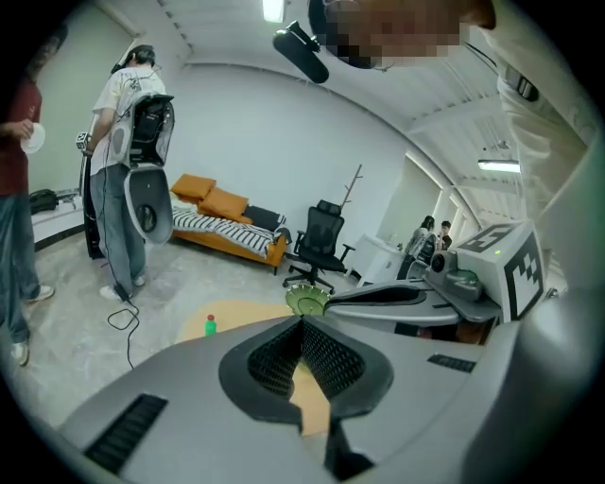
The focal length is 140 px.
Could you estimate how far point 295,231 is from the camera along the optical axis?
2223 mm

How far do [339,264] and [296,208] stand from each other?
3.549 ft

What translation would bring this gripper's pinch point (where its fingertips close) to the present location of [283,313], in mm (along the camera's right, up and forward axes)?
(-93, -255, 496)

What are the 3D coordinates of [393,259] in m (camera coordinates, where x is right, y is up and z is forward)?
(1.473, -0.239, 2.087)

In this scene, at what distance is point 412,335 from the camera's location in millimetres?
76

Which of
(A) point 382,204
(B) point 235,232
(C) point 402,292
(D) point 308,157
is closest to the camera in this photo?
(C) point 402,292

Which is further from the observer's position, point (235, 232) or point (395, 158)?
point (395, 158)

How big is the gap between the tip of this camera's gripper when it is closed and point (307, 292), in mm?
440

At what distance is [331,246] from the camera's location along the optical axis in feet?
6.310

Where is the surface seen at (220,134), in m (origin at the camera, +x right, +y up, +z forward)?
(-1.169, 1.583, 1.605)

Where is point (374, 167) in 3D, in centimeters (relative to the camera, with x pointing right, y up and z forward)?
(121.0, 128.5, 208.7)

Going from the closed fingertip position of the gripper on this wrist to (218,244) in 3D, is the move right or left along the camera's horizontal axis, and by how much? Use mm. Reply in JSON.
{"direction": "left", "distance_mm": 921}

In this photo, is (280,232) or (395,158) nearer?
(280,232)

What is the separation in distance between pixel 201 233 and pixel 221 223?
27.7cm

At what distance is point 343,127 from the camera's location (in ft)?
5.971

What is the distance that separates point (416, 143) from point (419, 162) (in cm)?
47.0

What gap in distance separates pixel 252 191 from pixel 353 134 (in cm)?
179.7

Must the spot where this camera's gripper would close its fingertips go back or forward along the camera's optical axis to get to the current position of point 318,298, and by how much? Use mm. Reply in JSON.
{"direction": "forward", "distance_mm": 416}

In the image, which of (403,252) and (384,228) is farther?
(384,228)

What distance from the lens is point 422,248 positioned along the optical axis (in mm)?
1766

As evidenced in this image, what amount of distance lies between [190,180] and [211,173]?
0.310 m

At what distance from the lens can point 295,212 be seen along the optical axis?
214.3 centimetres

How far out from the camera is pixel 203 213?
1635mm

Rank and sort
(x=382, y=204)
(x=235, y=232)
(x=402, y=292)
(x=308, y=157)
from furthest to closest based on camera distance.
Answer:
(x=382, y=204) → (x=308, y=157) → (x=235, y=232) → (x=402, y=292)

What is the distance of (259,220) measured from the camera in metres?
1.978

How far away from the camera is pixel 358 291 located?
0.480 feet

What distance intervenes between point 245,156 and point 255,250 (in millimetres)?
1381
